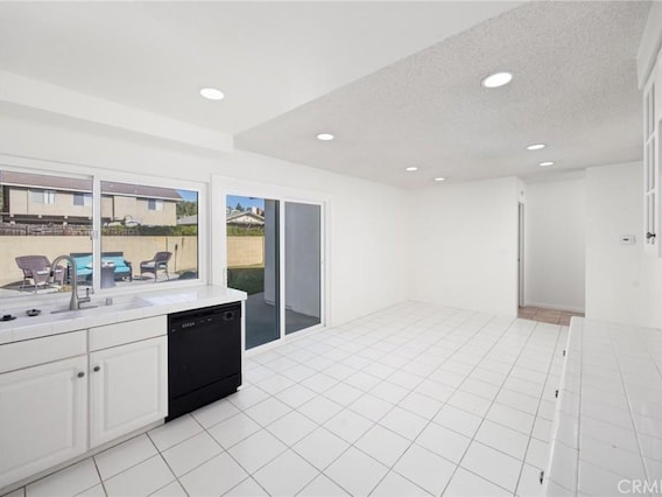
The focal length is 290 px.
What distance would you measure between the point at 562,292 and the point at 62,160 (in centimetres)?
750

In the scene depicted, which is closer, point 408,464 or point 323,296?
point 408,464

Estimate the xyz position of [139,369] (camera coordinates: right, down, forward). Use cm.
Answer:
(-135, 85, 207)

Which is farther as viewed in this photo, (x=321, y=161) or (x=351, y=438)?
(x=321, y=161)

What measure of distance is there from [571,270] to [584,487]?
618 cm

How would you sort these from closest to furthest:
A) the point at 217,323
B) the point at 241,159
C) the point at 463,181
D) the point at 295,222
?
the point at 217,323 → the point at 241,159 → the point at 295,222 → the point at 463,181

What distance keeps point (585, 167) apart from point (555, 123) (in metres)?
2.30

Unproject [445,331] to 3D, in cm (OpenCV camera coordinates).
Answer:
(170, 123, 435)

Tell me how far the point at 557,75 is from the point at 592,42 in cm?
31

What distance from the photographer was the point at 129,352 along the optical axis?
203cm

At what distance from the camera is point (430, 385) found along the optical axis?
2.82 m

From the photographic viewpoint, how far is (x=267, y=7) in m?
1.30

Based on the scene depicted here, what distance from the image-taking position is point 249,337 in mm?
3736

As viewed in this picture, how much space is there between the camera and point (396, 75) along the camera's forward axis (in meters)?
1.84

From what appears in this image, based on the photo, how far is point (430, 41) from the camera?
1497 mm

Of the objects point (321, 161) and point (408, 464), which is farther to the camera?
point (321, 161)

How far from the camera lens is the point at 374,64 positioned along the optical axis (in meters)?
1.70

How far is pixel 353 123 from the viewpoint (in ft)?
8.52

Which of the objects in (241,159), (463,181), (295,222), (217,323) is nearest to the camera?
(217,323)

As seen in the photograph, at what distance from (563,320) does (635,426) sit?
493 cm

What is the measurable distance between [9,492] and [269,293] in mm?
2597

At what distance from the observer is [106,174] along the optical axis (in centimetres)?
250

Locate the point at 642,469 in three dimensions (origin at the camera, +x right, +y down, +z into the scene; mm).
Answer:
(851, 603, 803)
